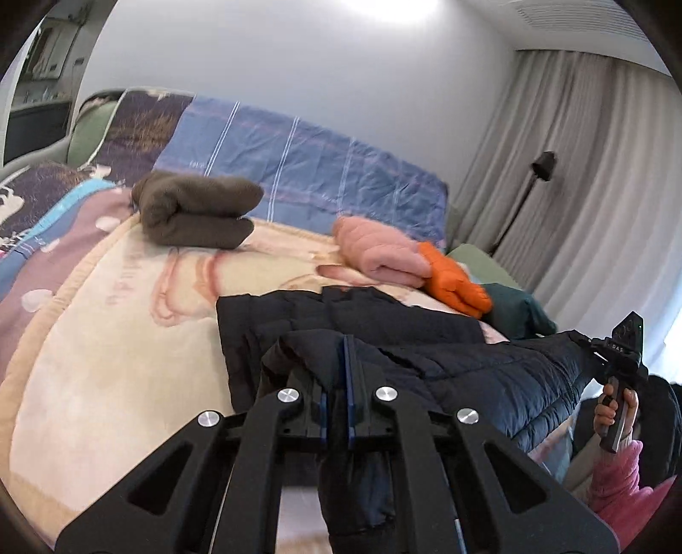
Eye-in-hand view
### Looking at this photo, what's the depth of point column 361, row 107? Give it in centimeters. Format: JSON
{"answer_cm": 124.7}

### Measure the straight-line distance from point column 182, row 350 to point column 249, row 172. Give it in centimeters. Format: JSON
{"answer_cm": 95.7}

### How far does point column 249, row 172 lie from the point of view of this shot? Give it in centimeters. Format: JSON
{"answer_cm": 103.3}

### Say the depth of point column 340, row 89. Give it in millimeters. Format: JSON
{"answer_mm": 1168}

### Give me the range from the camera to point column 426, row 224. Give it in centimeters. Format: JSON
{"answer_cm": 139.7}

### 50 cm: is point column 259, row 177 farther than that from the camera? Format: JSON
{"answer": true}

